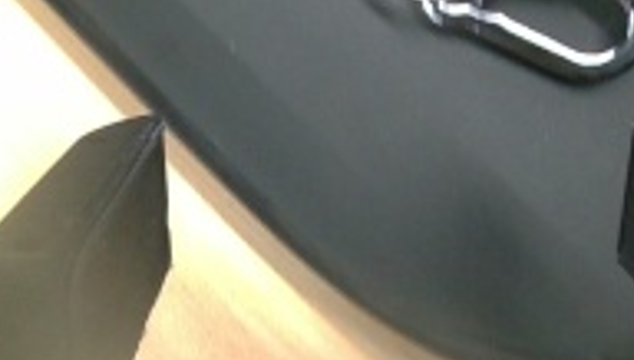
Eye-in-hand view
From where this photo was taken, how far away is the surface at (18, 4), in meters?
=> Estimated at 0.156 m.
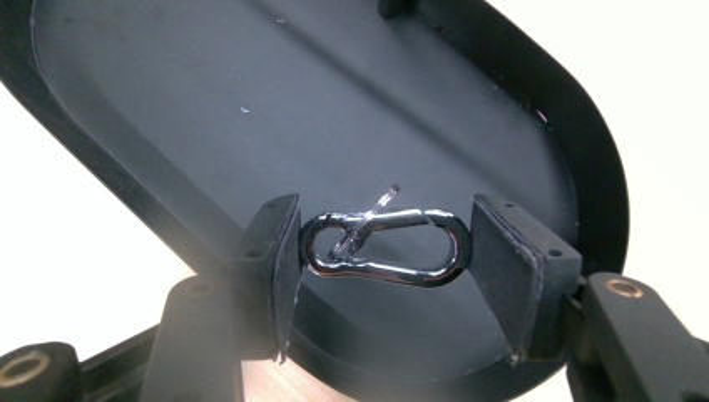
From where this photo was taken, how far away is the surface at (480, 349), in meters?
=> Estimated at 0.157 m.
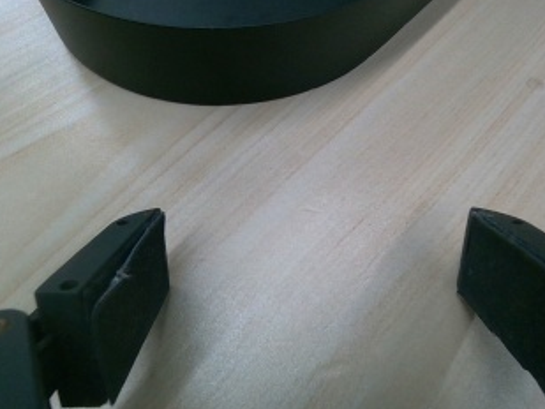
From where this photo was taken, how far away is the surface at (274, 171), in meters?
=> Estimated at 0.122 m.
